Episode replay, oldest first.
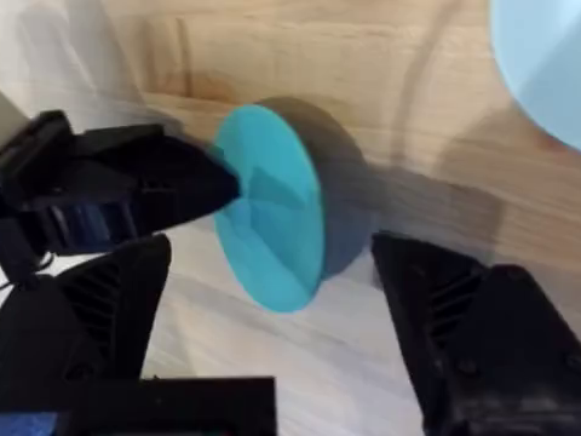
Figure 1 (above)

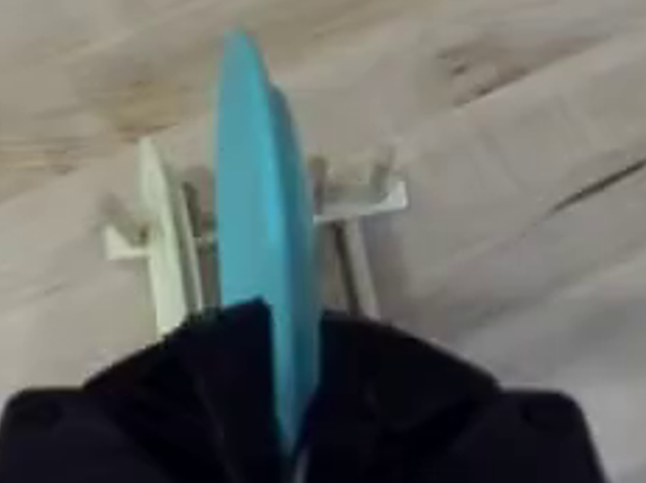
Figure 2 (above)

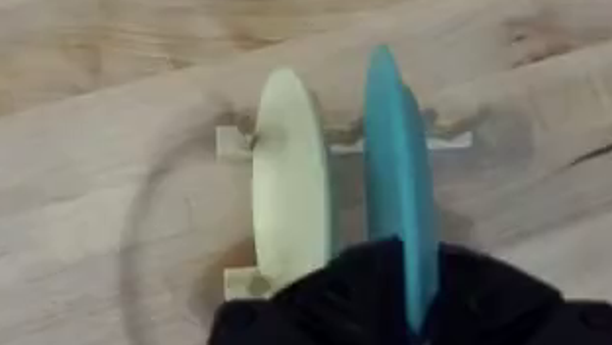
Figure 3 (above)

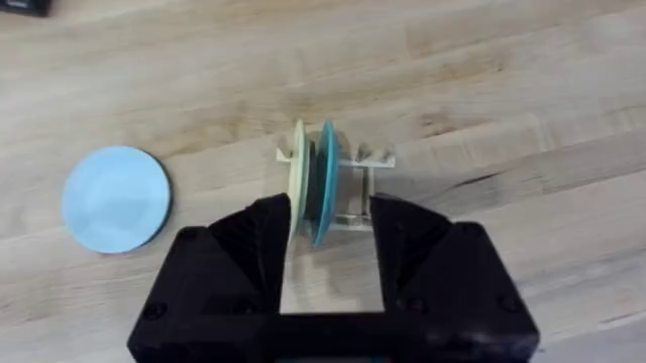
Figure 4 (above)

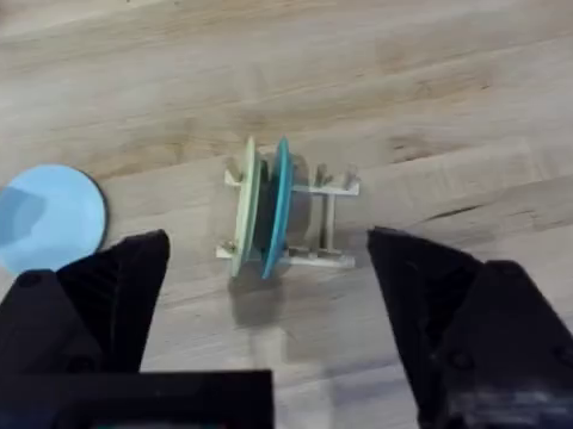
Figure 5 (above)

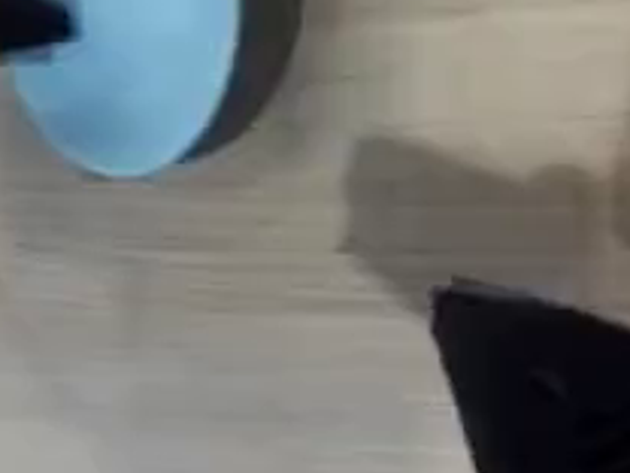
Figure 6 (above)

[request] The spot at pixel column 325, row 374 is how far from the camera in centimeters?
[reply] 36.2 cm
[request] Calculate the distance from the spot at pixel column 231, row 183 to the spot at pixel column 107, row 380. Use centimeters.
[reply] 9.1 cm
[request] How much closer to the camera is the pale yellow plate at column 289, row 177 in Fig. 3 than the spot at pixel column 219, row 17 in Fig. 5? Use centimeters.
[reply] 17.1 cm
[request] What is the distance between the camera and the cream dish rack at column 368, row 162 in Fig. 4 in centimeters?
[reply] 39.8 cm
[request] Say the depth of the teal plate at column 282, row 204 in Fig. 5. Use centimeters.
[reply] 30.1 cm
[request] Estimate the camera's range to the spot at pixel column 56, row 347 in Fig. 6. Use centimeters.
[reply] 40.4 cm
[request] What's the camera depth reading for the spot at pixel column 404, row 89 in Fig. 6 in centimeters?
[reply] 33.8 cm
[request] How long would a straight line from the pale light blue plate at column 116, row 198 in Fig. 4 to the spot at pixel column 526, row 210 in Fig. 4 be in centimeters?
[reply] 43.9 cm
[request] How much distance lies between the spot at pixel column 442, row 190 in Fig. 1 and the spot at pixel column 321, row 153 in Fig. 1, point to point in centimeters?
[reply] 6.5 cm
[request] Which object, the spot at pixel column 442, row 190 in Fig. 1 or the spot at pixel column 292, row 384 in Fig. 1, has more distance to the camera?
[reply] The spot at pixel column 292, row 384 in Fig. 1
